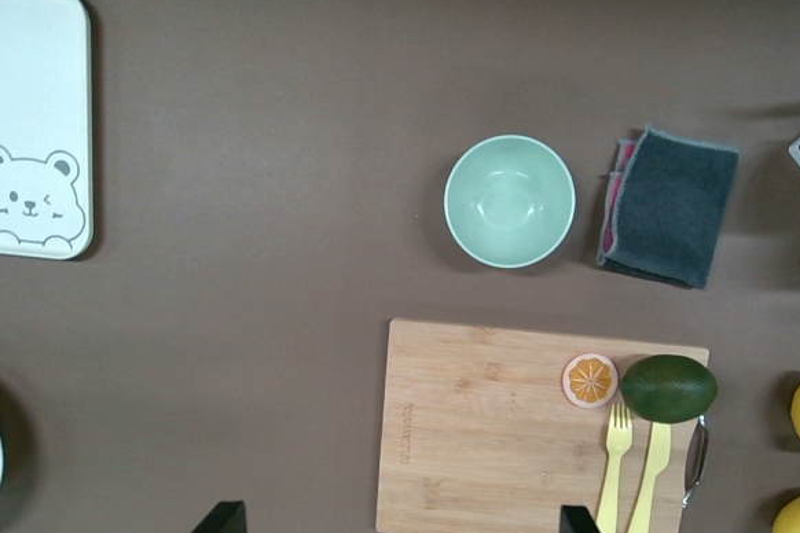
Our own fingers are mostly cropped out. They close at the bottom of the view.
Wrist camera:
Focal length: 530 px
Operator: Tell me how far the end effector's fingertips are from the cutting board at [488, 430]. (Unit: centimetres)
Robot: about 40.4 cm
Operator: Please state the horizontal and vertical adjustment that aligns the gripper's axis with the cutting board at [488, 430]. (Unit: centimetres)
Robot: right: 6.2 cm / down: 9.7 cm
